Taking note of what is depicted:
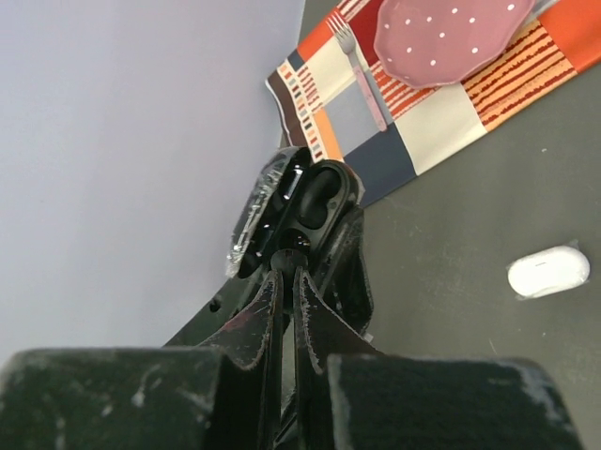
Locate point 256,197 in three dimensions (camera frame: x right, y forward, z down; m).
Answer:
(-0.018, 0.154, -0.013)

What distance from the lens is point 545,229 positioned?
0.367 meters

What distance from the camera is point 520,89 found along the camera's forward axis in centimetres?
38.7

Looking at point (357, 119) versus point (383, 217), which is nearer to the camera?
point (383, 217)

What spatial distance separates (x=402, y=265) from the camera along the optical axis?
0.469m

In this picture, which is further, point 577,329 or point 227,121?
point 227,121

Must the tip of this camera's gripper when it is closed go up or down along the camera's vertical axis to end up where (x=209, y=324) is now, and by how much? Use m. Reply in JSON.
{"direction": "down", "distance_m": 0.030}

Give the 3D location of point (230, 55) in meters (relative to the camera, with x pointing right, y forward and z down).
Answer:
(-0.119, 0.623, -0.294)

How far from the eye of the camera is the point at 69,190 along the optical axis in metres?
0.484

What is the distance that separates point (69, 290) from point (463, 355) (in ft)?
1.681

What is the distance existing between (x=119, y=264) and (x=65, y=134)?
194mm

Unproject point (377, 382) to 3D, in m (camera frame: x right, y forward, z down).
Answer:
(0.007, 0.032, 0.014)

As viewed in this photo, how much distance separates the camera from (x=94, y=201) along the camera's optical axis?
0.508 metres

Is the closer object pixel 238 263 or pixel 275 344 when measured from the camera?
pixel 275 344

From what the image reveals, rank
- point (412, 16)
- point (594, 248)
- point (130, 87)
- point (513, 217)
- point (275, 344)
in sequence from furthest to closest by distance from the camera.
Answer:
point (130, 87) > point (412, 16) > point (513, 217) > point (594, 248) > point (275, 344)

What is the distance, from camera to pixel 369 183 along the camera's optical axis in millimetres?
515

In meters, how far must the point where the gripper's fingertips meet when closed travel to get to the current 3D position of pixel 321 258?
0.022

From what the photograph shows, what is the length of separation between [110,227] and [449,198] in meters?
0.462

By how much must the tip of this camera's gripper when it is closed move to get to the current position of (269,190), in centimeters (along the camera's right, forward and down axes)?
(-0.9, 0.3, -3.6)

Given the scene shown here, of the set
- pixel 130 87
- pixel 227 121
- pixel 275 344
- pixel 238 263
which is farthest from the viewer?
pixel 227 121

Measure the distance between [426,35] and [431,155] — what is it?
157mm

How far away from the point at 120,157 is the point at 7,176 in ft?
0.440

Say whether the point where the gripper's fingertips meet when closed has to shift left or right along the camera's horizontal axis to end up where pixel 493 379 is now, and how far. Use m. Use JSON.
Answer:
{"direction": "right", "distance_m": 0.021}

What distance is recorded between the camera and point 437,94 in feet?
1.499

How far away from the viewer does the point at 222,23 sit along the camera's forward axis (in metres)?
0.603

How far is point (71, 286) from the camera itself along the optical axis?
50.4cm

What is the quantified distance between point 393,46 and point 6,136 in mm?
499
